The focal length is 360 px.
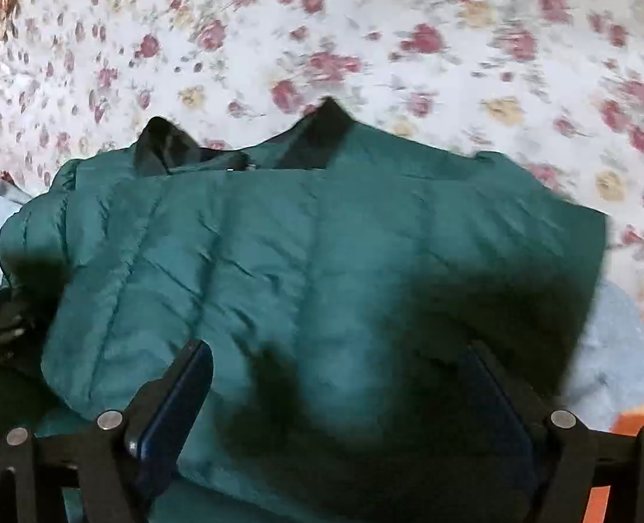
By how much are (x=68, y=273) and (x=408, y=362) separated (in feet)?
0.76

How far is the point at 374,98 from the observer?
24.6cm

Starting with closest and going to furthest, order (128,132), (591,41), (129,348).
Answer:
(129,348), (591,41), (128,132)

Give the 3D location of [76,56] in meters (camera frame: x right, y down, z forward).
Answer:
(-0.316, -0.257, 0.326)

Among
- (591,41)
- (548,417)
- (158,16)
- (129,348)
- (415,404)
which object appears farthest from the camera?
(158,16)

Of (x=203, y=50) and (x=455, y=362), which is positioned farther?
(x=203, y=50)

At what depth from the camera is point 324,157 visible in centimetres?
22.5

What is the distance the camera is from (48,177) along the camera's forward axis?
0.38m

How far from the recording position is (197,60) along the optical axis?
27.4 cm

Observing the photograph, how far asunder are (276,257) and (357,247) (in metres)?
0.04

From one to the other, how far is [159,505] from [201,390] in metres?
0.12

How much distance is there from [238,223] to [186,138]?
0.450ft

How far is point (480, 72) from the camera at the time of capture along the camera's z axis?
222mm

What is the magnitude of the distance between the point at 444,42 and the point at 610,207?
0.18 metres

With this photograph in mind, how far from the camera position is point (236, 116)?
10.94 inches

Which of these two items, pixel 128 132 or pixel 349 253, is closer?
pixel 349 253

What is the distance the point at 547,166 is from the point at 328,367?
20.6cm

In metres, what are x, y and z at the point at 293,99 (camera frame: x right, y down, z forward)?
(-0.023, -0.125, 0.259)

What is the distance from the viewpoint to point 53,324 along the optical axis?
0.20 m

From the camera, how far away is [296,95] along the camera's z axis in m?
0.26

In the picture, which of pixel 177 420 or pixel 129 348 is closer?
pixel 177 420

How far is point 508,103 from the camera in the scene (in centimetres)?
21.9

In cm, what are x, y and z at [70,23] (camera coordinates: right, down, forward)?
(-33.4, -30.7, 30.8)
